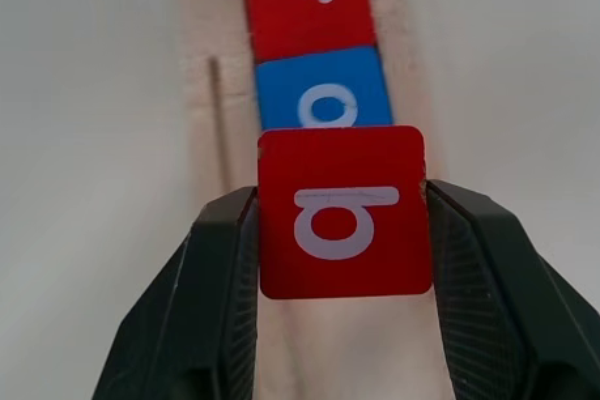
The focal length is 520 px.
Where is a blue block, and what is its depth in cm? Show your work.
Position in the image: (331, 89)
Endpoints: (259, 99), (385, 84)
Size in pixels = √((385 − 259)² + (99 − 84)²) = 127 px
Real size ≈ 3.4 cm
Depth = focal length × real size ÷ size in pixels = 520 × 3.4 ÷ 127 = 13.9 cm
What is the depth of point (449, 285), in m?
0.09
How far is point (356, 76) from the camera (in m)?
0.14
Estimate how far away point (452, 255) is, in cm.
8.2
